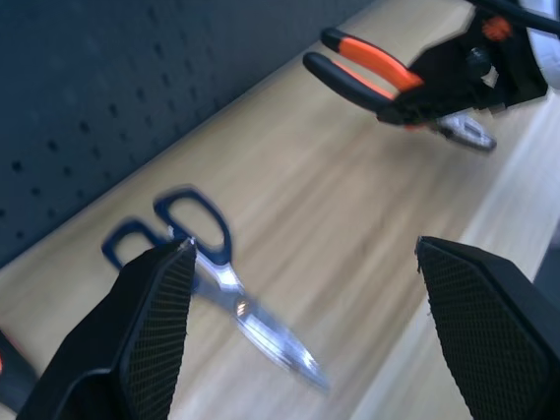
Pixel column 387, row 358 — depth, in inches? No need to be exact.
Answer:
~9 in
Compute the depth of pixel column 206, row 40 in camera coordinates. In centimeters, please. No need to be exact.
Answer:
~30 cm
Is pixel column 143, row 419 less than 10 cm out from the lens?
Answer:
Yes
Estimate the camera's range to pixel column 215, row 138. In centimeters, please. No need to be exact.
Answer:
~34 cm
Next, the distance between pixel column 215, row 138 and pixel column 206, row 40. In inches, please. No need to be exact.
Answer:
~3 in
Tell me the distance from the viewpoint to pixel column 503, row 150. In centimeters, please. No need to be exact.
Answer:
~35 cm
